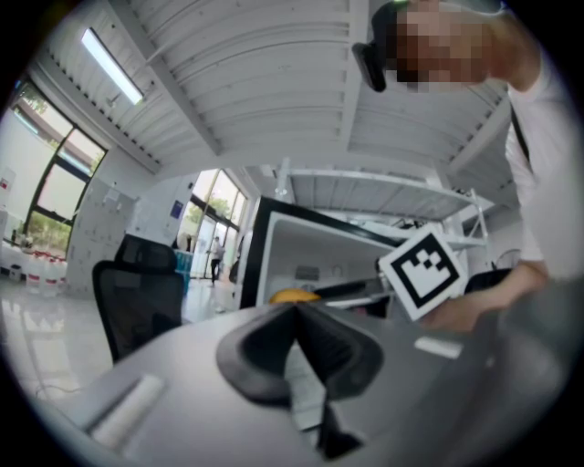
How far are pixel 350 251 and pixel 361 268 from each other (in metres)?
0.148

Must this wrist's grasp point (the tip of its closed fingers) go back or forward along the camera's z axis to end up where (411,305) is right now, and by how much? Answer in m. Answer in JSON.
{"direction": "back", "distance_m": 0.025}

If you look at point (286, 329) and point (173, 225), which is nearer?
point (286, 329)

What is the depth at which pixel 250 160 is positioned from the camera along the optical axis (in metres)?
1.895

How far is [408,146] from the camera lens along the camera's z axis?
1.416 meters

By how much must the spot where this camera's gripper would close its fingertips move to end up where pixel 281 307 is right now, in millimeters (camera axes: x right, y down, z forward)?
(-17, 2, -16)

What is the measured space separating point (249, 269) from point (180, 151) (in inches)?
123.32

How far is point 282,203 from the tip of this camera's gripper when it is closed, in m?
0.143

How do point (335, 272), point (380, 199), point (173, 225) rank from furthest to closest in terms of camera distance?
point (173, 225), point (380, 199), point (335, 272)

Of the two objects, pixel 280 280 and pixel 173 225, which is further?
pixel 173 225

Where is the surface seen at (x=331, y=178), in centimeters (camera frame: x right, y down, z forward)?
(29.0, -42.1, 98.8)

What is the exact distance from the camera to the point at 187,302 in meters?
2.151

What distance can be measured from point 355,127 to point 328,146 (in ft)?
1.414

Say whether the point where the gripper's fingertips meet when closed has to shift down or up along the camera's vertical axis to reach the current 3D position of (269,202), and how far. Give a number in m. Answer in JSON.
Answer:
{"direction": "up", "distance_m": 0.101}

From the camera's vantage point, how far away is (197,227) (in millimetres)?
3910

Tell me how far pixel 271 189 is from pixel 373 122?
16.392ft

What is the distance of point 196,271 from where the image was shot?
147.07 inches

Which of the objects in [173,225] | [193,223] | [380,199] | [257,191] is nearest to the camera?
[380,199]

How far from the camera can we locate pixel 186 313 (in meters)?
1.725

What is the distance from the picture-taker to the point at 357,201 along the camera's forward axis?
1238 millimetres

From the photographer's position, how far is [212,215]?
456.8 cm

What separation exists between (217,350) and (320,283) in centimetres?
43.5

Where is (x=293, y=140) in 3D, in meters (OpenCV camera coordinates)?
(-0.003, -1.327, 1.755)

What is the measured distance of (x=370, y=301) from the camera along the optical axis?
122 mm

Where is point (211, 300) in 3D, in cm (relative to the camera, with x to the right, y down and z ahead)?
(-183.0, 149.9, 262.1)

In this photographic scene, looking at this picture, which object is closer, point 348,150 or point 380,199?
point 380,199

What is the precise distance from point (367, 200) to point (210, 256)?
15.740 ft
